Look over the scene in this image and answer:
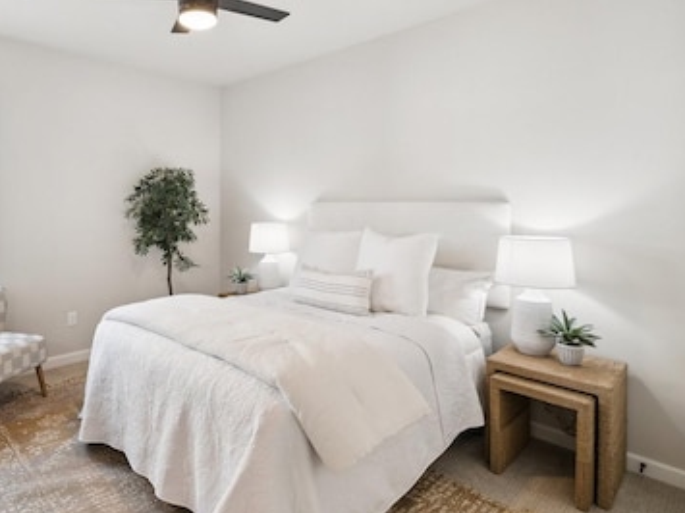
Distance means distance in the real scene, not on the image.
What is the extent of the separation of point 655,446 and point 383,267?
1.59 m

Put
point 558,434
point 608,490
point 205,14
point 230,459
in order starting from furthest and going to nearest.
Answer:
point 558,434 > point 608,490 > point 205,14 > point 230,459

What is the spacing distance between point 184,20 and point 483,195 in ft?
7.08

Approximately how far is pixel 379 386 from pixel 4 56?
358 cm

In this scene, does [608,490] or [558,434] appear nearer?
[608,490]

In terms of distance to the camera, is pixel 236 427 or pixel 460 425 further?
pixel 460 425

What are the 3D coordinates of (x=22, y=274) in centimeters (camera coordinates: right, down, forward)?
(-257, 16, 334)

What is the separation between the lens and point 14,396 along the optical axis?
9.80ft

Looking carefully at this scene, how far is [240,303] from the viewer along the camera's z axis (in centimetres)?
284

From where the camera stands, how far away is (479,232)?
324cm

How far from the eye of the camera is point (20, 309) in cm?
336

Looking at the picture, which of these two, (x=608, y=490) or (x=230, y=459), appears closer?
(x=230, y=459)

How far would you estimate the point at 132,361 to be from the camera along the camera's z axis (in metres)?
2.22

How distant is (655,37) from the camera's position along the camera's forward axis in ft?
8.79

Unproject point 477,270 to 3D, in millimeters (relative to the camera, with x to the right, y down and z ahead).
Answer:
(802, 68, 3260)

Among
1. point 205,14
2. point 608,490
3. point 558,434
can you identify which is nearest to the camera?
point 205,14

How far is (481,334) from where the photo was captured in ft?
10.2

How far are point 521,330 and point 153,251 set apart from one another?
3.20 meters

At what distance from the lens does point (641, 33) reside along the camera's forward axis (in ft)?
8.88

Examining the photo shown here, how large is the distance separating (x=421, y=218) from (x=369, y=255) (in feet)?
1.59

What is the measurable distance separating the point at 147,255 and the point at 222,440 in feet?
9.77

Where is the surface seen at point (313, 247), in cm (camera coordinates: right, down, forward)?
(-25, -8, 356)

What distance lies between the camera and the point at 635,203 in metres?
2.80
